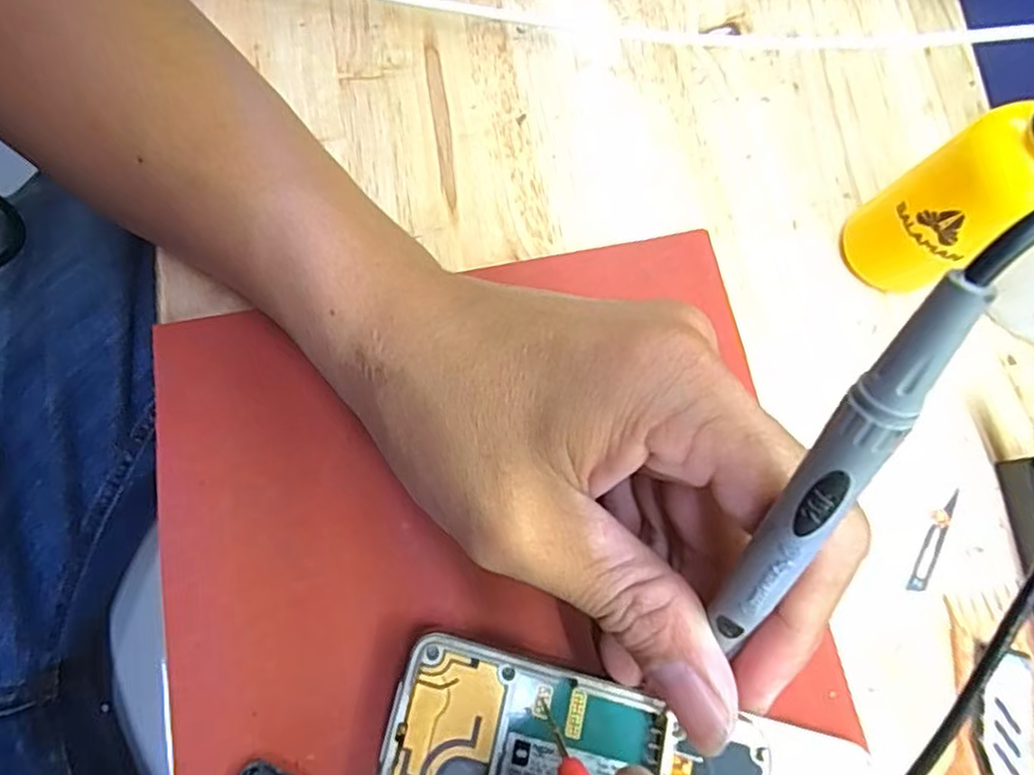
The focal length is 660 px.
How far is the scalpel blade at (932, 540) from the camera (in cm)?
20.9
